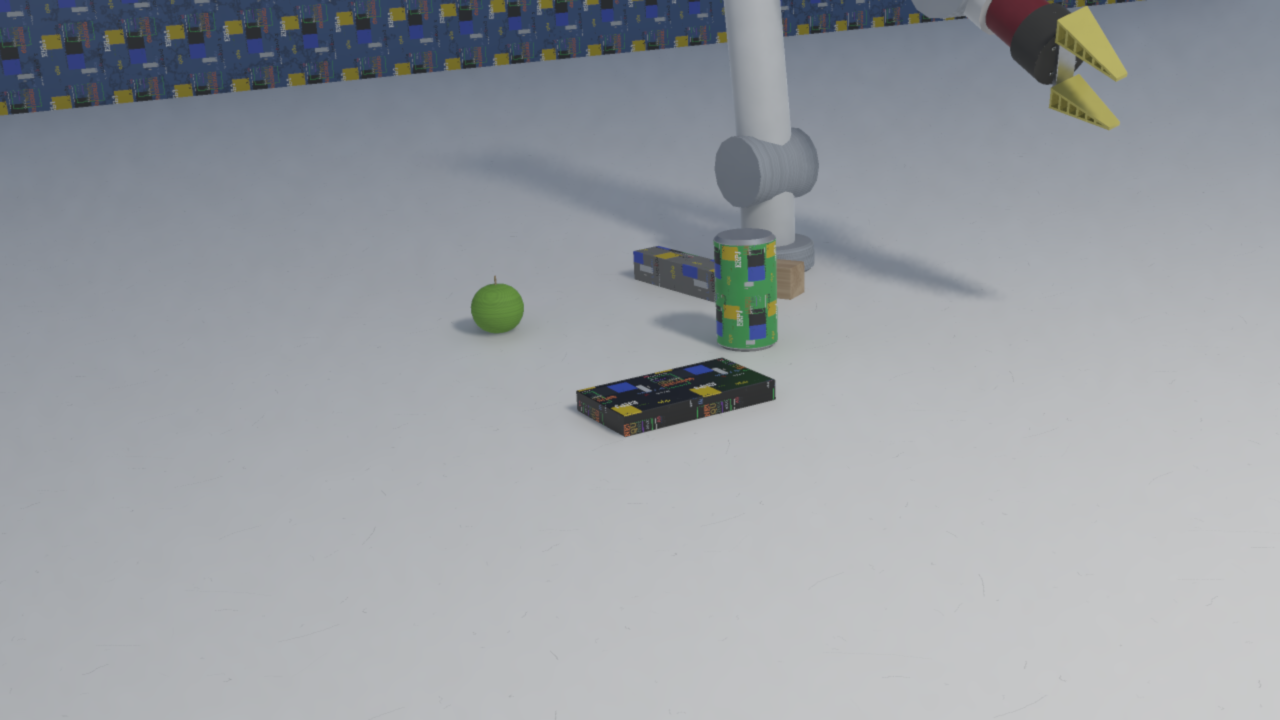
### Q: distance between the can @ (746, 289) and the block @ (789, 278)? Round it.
22 centimetres

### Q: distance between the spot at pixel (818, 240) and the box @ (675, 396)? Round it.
74 centimetres

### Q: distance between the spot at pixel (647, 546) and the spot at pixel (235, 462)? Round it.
43 centimetres

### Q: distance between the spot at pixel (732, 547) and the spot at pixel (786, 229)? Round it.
84 centimetres

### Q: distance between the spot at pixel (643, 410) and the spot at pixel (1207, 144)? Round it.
171 centimetres

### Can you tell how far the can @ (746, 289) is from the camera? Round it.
153 centimetres

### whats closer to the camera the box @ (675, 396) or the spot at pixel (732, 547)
the spot at pixel (732, 547)

